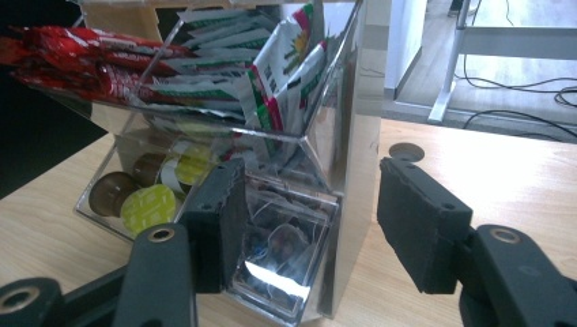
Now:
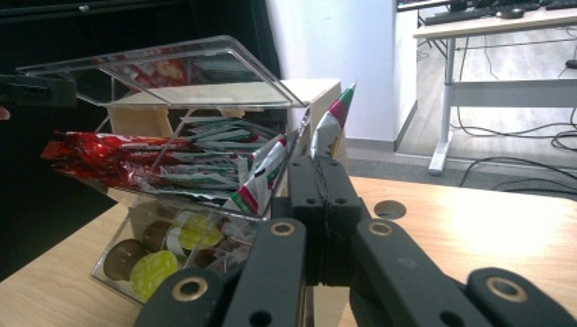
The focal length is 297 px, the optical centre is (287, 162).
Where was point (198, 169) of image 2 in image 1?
[203, 79]
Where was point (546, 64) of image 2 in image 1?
[561, 14]
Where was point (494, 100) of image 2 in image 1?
[506, 48]
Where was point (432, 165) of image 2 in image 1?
[431, 115]
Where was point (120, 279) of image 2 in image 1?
[109, 215]
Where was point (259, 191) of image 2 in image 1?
[290, 108]
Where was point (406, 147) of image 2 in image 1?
[406, 96]
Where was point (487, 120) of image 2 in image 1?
[493, 71]
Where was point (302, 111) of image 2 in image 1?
[348, 3]
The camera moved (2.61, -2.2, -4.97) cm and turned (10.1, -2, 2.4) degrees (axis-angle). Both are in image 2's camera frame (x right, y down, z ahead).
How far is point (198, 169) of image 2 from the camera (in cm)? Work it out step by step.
Match in image 1: (203, 79)
Lens distortion: small
Corrected for the turn = (203, 79) rotated by (-10.1, 2, -2.4) degrees = (214, 137)
Disparity in y = 137 - 169 = -32 px
Pixels from centre = 137 - 162 = -25 px
Depth = (focal length · move down - pixels from centre · move ahead) / disparity = (297 · (-2.2) - (-25) · (-4.97)) / (-32) = (-653.4 - 124.25) / (-32) = -777.65 / (-32) = 24.3 cm
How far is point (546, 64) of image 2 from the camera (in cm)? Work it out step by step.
Match in image 1: (561, 14)
Lens distortion: small
Corrected for the turn = (561, 14) rotated by (-10.1, 2, -2.4) degrees = (555, 60)
Disparity in x = 555 - 546 = 9 px, too small to triangulate
Estimated depth ≈ 270.8 cm
